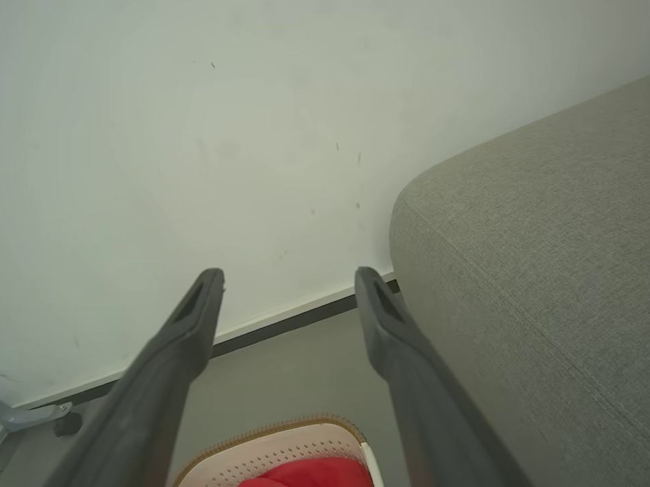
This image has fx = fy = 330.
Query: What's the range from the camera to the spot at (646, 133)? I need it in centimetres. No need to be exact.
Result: 34 cm
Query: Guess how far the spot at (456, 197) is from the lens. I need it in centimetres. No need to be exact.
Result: 41 cm
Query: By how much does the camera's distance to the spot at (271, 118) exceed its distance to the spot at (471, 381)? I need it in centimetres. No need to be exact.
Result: 24 cm
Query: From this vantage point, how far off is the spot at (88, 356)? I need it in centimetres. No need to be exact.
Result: 75 cm
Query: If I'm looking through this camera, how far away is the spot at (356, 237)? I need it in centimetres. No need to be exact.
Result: 70 cm
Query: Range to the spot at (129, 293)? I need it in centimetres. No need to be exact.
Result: 69 cm
